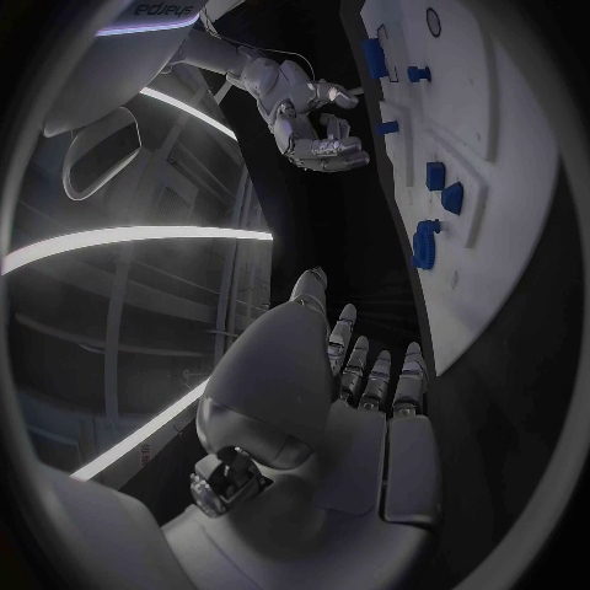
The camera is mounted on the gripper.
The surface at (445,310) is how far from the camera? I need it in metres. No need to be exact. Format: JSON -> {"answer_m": 0.15}
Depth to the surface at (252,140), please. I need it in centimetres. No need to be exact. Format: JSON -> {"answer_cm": 125}
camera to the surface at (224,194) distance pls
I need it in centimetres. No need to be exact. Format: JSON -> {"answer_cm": 300}
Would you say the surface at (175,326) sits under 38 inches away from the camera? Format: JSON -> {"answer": false}
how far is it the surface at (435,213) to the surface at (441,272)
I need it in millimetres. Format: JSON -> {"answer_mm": 57}
